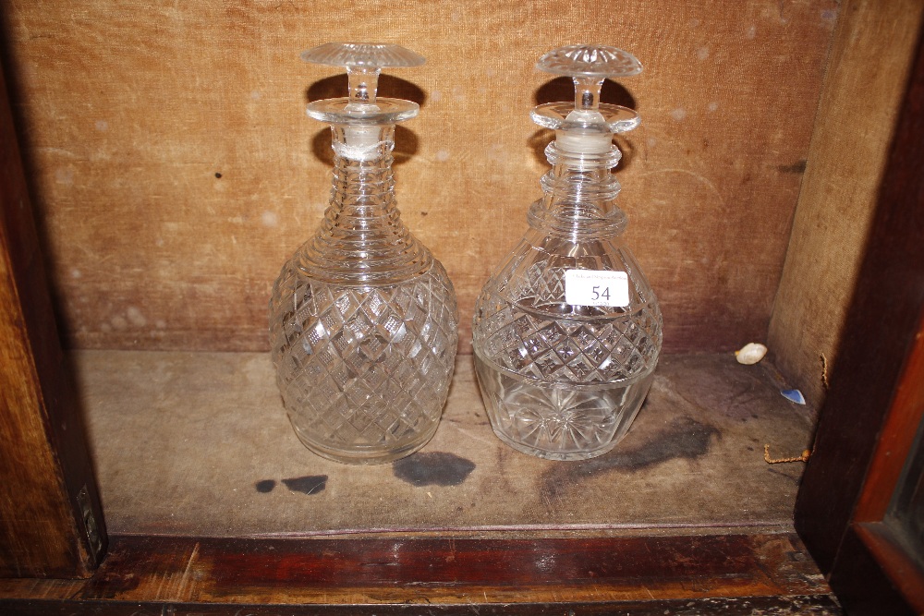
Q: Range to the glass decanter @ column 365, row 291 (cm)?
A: around 67.3cm
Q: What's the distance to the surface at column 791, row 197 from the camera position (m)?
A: around 0.804m
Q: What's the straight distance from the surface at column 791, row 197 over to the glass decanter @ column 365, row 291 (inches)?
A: around 13.2in
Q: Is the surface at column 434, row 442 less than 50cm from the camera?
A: no
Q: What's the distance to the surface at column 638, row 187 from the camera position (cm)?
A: around 79.1cm
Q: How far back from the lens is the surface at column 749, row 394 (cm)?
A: around 80.1cm
